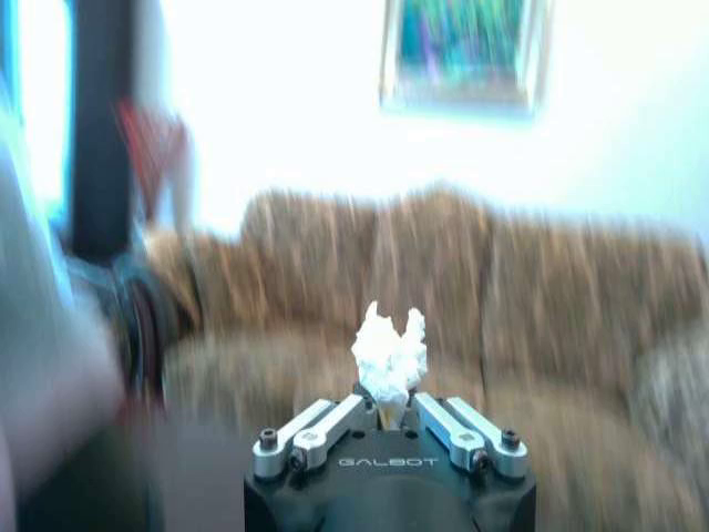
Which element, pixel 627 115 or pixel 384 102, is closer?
pixel 627 115

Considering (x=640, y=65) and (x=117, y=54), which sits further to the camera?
(x=117, y=54)

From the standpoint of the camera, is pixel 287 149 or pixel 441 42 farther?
pixel 287 149

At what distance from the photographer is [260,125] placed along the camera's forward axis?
1.971 m

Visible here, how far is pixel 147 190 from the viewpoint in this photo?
6.766ft

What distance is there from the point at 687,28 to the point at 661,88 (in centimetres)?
16.4

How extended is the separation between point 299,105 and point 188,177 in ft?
2.654

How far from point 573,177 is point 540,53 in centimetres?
40.7

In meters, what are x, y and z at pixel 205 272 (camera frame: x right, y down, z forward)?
(-0.484, -0.001, 1.135)

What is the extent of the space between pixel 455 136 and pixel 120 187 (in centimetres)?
212.9

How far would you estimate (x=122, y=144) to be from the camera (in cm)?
227.9

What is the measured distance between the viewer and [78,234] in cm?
211.1

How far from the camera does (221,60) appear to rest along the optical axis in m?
2.045

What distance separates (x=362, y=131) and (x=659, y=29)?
1.194m

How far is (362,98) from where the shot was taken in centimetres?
175.1

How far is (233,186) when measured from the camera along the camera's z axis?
2.056 m

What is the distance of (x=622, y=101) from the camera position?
4.568 feet

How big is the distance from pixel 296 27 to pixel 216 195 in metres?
0.832

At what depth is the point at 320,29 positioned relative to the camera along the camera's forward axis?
1.816 m

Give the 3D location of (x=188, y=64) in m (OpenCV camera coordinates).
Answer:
(-1.013, -0.928, 2.135)

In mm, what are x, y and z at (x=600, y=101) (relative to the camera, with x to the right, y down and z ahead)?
(960, -508, 1416)
